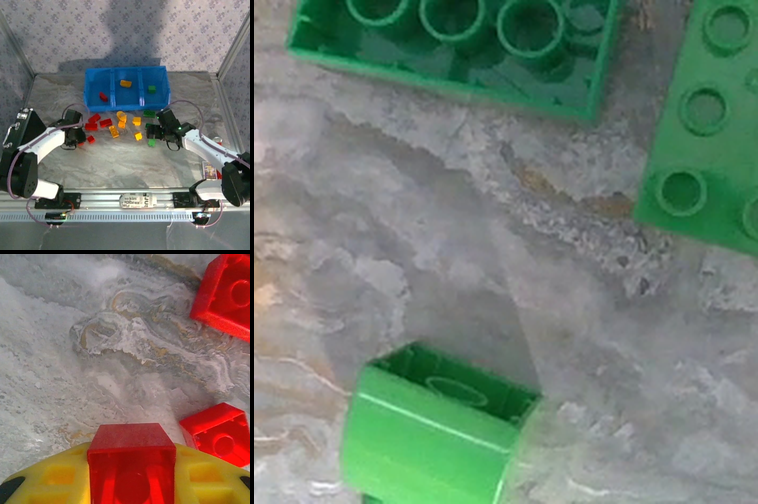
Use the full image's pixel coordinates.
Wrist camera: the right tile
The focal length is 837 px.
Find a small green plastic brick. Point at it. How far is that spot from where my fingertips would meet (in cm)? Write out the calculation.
Where the fingertips would meet: at (514, 487), depth ≈ 9.3 cm
Small green plastic brick: at (438, 443), depth ≈ 15.0 cm
Forward = object depth - fingertip depth = 15.0 - 9.3 = 5.7 cm
Right of the fingertips ≈ -1.3 cm
Down from the fingertips ≈ 1.3 cm
Distance = √(forward² + right² + down²) = √(5.7² + (-1.3)² + 1.3²) = 6.0 cm
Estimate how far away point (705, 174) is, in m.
0.16
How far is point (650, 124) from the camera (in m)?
0.18
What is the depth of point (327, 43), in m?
0.17
